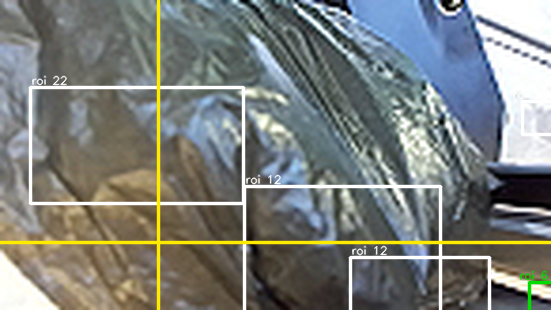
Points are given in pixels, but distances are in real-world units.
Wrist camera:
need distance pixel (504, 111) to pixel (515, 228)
It's about 49.3 centimeters.
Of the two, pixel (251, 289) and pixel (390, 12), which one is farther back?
Pixel (390, 12) is the more distant one.
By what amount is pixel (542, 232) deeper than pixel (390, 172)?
Pixel (542, 232) sits 3.7 centimeters further back.
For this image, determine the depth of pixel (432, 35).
The camera is 54.3 centimeters from pixel (432, 35).
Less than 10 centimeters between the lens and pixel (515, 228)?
No
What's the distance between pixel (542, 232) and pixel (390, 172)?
Around 10.5 centimeters, point to point.
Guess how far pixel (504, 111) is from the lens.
Close to 58.7 centimeters.
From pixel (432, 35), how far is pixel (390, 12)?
I get 7.9 centimeters.
